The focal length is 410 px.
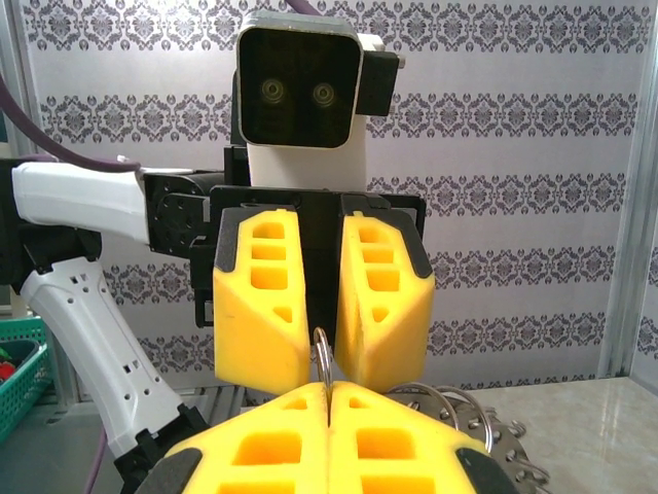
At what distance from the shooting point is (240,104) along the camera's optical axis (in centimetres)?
15.1

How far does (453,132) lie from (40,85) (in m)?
0.65

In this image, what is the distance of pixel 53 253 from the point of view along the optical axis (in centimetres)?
38.0

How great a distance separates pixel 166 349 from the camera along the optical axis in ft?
2.33

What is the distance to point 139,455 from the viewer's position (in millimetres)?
369

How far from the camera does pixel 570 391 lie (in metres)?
0.70

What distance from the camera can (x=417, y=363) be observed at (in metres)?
0.12

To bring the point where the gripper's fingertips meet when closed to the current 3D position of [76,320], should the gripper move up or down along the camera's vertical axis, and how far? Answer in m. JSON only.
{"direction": "down", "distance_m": 0.029}

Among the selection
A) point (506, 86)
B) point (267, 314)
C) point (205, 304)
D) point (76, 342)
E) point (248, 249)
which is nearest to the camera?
point (267, 314)

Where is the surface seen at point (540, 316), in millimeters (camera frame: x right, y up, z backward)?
(409, -126, -778)

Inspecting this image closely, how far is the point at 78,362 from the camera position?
0.38 meters

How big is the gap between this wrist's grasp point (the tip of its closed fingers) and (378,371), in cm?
1.5

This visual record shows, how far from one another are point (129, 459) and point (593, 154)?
0.83m

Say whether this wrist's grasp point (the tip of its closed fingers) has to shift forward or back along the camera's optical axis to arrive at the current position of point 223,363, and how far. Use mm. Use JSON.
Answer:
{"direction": "forward", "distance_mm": 20}

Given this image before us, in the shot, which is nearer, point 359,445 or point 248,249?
point 359,445

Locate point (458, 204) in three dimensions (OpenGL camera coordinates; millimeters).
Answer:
(227, 83, -711)

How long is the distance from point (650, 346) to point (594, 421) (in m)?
0.24

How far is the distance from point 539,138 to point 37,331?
94.9cm

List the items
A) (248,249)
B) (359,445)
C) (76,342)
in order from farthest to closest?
(76,342) > (248,249) > (359,445)

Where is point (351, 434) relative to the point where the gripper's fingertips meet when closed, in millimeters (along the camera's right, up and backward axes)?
(3, 4, 26)

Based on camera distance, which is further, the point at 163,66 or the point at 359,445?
the point at 163,66

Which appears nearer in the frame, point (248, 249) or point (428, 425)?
point (428, 425)

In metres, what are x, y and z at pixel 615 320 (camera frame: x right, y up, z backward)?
(0.560, -0.135, -0.784)

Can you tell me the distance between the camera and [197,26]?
60.6 centimetres

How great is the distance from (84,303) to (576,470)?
0.62 metres

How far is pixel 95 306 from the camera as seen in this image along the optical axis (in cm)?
38.6

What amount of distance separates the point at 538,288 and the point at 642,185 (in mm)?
255
